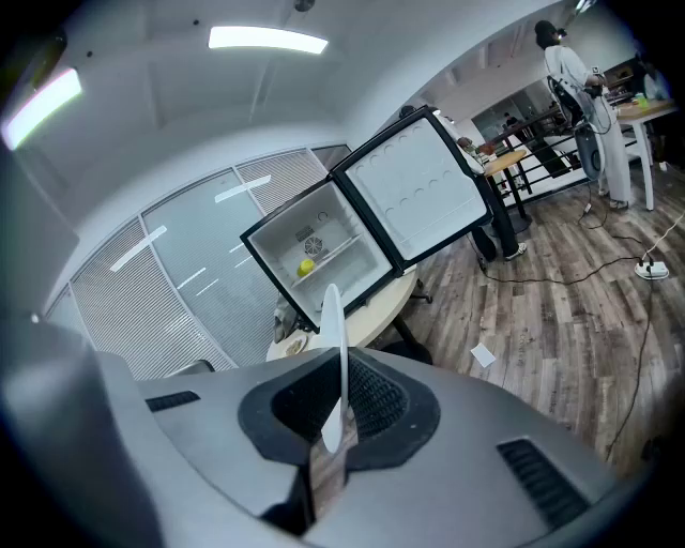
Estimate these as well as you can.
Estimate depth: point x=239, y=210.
Approximately 145.1 cm.
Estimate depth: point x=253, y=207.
Approximately 153.6 cm.
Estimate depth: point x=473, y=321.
Approximately 95.7 cm.
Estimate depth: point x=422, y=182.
Approximately 46.7 cm.
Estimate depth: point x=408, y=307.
Approximately 160.2 cm.
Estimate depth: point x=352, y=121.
Approximately 224.8 cm.
